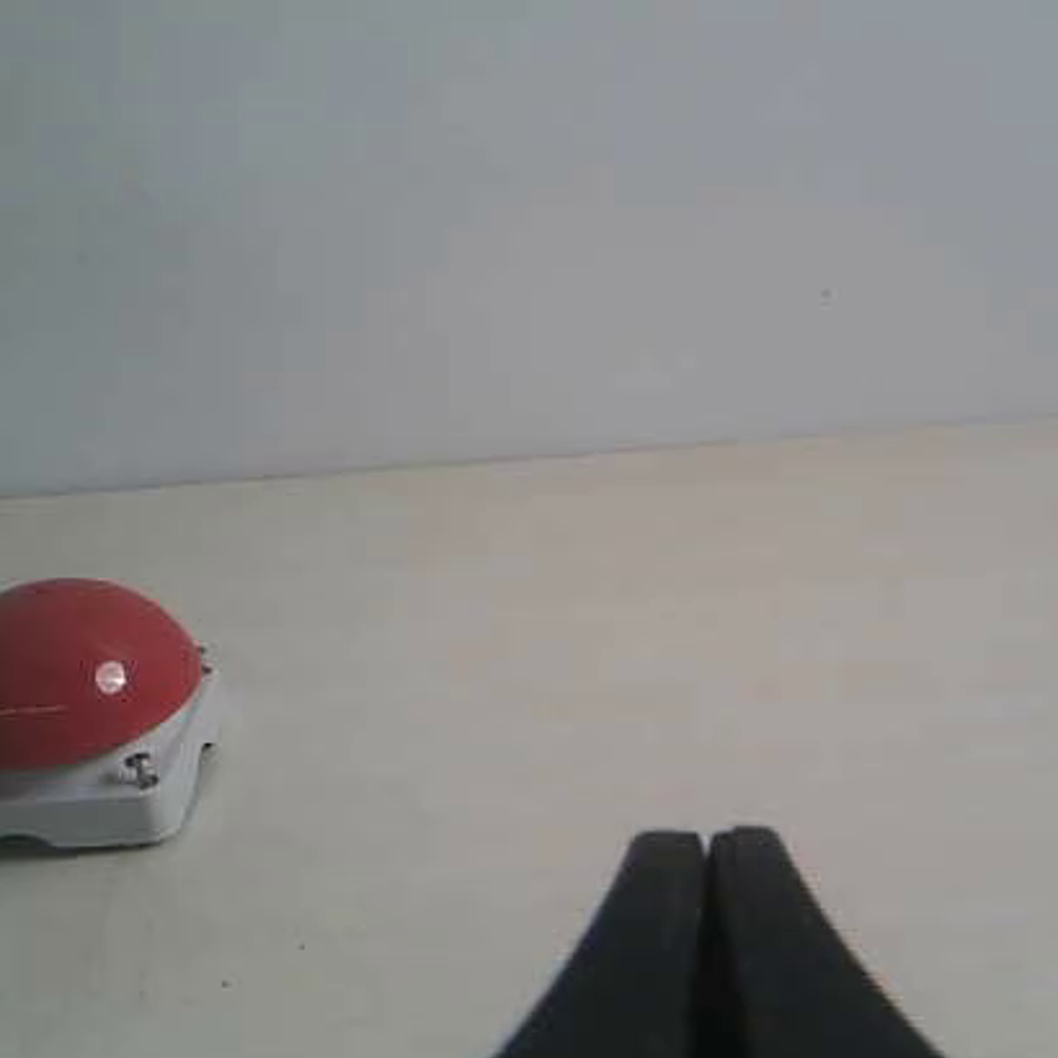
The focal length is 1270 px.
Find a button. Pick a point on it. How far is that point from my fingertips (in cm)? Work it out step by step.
Where the fingertips would meet: at (709, 928), depth ≈ 12.0 cm
Button: at (60, 677), depth ≈ 41.8 cm
Ahead = object depth - fingertip depth = 41.8 - 12.0 = 29.8 cm
Right of the fingertips ≈ -20.8 cm
Down from the fingertips ≈ 0.1 cm
Straight-line distance = √(ahead² + right² + down²) = √(29.8² + (-20.8)² + 0.1²) = 36.3 cm
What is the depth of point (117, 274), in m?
0.626
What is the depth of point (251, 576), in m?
0.592
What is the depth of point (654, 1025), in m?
0.083
